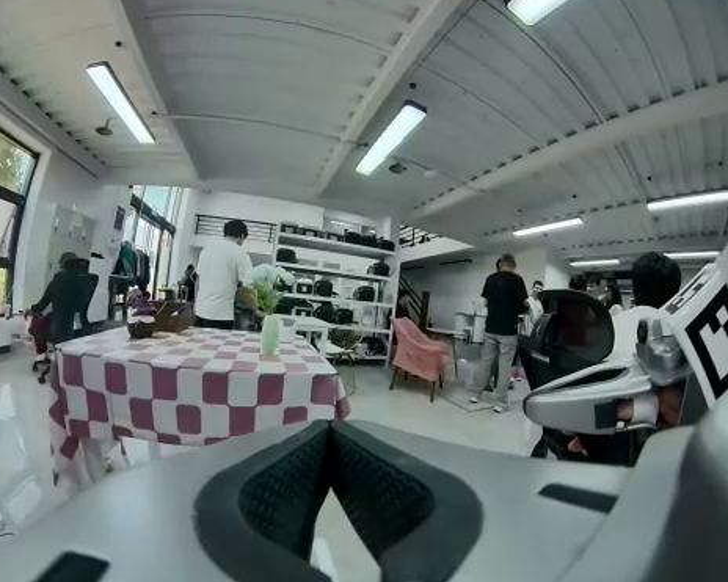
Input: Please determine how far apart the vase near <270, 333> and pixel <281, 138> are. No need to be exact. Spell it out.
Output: Two hundred seventy-eight centimetres
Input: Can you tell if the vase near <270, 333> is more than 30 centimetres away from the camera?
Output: Yes
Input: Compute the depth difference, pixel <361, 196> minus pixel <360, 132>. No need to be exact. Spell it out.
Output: One hundred eighty-six centimetres
